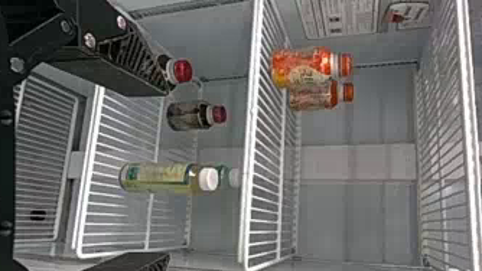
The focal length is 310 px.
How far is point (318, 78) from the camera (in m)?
0.511
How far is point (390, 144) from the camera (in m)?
0.726
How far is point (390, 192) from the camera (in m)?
0.723
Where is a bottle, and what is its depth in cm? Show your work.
Pixel: (308, 67)
Opposite edges: (271, 69), (352, 63)
Size in the image = sqrt((352 - 271)^2 + (69 - 63)^2) = 81 px
True size: about 13.1 cm
Distance = focal length * true size / size in the image = 310 * 13.1 / 81 = 50.1 cm
